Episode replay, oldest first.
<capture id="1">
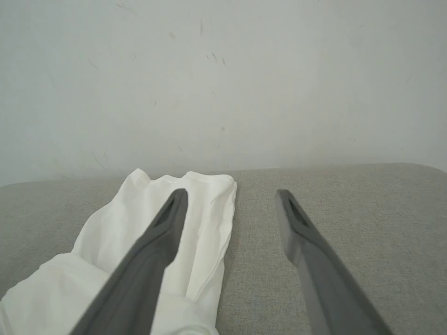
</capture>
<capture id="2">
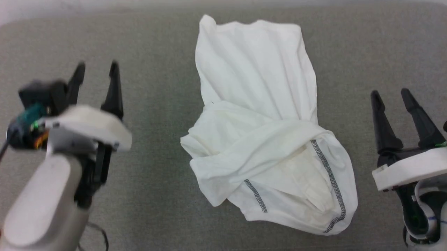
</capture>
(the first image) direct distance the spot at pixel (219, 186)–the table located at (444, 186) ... 0.38 m
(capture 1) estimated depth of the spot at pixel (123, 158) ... 0.66 m
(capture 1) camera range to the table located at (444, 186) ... 0.36 m
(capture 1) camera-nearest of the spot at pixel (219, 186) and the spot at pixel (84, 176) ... the spot at pixel (219, 186)
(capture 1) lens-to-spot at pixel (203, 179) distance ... 0.40 m
